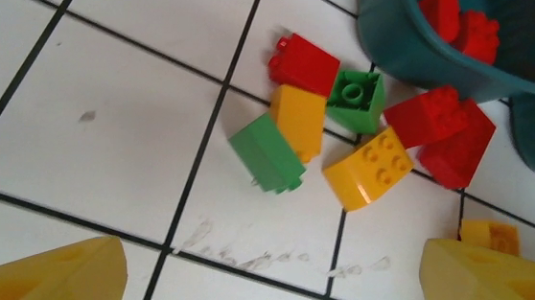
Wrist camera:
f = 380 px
Operator: Which way is the tile at pixel (87, 135) from the fingertips, left or right, and how far? (Unit: cm) A rough figure will do. Don't use digits.
Robot: left: nine centimetres
Operator: 5 centimetres forward along the gripper axis — would that still leave it short of the flatter green brick at pixel (260, 144)? (yes/no)
Robot: yes
Operator: camera to the red lego at pixel (300, 63) distance pls
(Unit: cm) A rough figure will do. Don't use digits.
Robot: twenty-four centimetres
Operator: Estimate how much forward motion is left before the fingertips draw level with the tile at pixel (87, 135). (Unit: cm) A rough figure will do. Don't use digits.
Robot: ten centimetres
